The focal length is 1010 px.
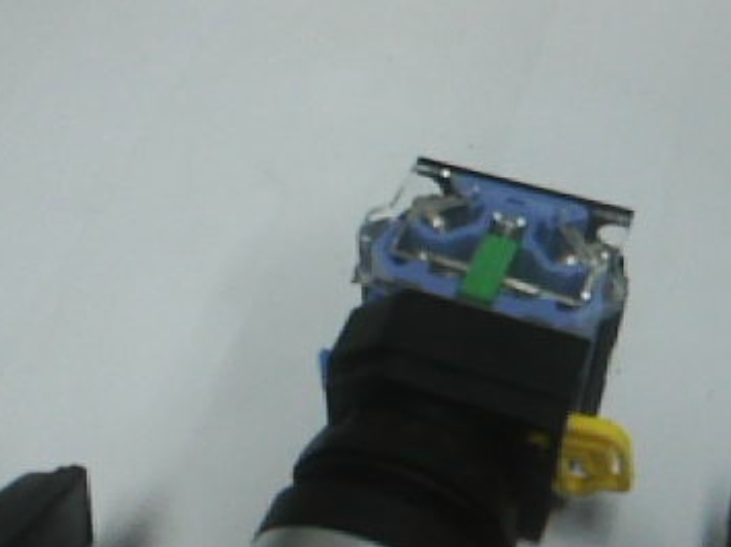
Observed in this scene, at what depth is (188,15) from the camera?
0.218 m

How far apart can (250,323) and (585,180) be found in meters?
0.065

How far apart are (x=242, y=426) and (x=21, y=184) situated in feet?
0.225

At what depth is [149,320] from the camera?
0.551 feet

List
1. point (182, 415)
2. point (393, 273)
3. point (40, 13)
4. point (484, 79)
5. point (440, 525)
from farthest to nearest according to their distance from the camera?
point (40, 13)
point (484, 79)
point (182, 415)
point (393, 273)
point (440, 525)

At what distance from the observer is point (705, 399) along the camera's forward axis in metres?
0.153

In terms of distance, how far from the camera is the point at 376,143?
190mm

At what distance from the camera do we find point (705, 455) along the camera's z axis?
0.148 m

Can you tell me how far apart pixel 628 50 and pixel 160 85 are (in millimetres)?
94

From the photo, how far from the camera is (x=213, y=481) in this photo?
0.490 ft

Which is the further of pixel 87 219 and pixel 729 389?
pixel 87 219

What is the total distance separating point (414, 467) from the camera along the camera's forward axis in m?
0.113

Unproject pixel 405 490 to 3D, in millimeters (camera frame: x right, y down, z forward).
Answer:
(5, 24, 113)

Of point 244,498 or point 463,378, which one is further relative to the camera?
point 244,498

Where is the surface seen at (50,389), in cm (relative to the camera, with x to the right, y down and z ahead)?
(-4.9, 1.8, 16.1)

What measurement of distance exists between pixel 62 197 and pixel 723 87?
0.414ft

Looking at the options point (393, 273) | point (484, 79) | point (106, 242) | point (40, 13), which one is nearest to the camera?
point (393, 273)

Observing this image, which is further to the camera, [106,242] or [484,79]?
[484,79]

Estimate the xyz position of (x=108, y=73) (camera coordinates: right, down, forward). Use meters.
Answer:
(-0.052, -0.040, 0.208)

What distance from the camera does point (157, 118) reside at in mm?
198

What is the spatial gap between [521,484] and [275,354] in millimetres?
54

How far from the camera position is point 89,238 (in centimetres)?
18.0

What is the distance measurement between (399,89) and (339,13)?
2.7cm
